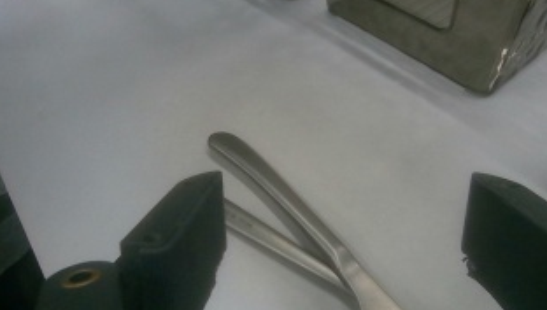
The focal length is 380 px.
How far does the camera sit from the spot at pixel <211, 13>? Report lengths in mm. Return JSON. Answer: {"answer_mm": 330}
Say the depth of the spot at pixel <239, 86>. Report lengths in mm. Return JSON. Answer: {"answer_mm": 266}
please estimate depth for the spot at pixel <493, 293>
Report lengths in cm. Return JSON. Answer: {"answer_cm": 8.3}
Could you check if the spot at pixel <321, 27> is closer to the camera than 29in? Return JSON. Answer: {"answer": true}
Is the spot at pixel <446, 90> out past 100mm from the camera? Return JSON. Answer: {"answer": true}
